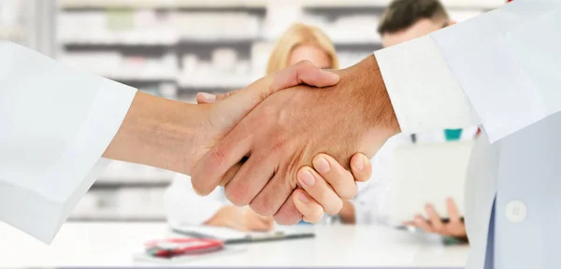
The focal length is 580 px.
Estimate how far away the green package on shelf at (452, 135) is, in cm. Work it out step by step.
Endpoints: (444, 135), (461, 134)
Actual size: about 10.0 cm
Apparent size = sqrt((461 - 444)^2 + (135 - 134)^2) = 17 px
Distance from the camera = focal length * actual size / apparent size = 580 * 10.0 / 17 = 341.2 cm
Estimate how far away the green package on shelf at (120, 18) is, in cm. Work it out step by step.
Endpoints: (106, 20), (134, 20)
Actual size: about 23.1 cm
Apparent size = 134 - 106 = 28 px
Distance from the camera = focal length * actual size / apparent size = 580 * 23.1 / 28 = 478.5 cm
